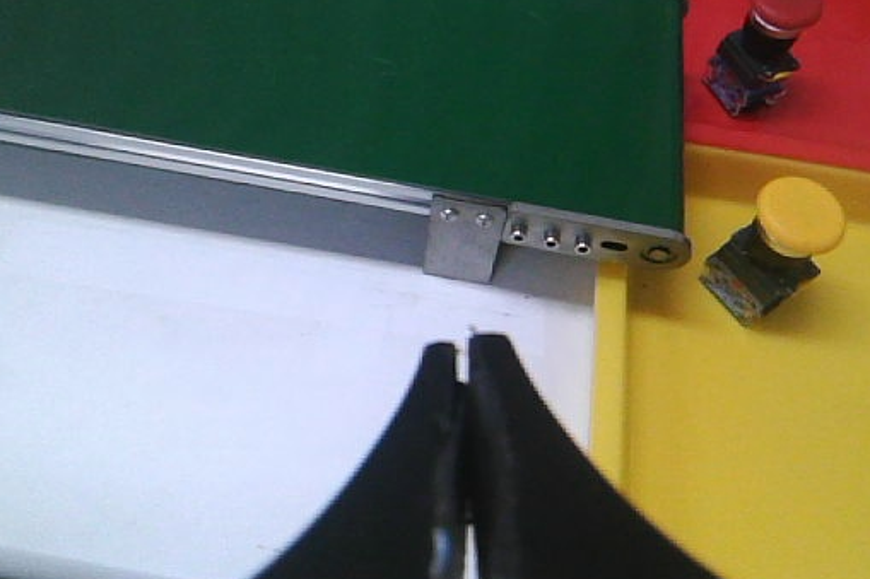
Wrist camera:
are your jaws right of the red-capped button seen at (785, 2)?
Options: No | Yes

No

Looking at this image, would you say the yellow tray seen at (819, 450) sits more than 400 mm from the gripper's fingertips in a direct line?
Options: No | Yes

No

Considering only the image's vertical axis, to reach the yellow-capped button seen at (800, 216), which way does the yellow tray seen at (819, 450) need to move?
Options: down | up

up

